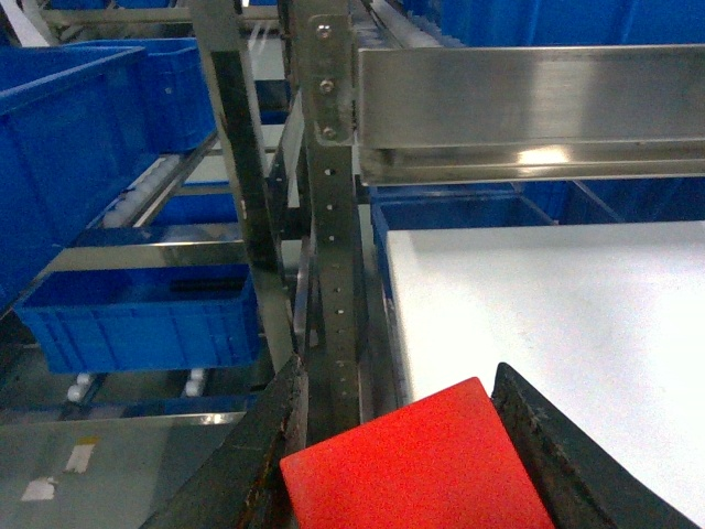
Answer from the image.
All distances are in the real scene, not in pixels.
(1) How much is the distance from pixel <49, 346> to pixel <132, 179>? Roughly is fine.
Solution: about 41cm
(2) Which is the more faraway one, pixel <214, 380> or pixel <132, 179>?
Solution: pixel <214, 380>
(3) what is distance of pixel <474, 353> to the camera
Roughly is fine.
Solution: about 35cm
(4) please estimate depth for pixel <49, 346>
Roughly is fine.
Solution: about 84cm
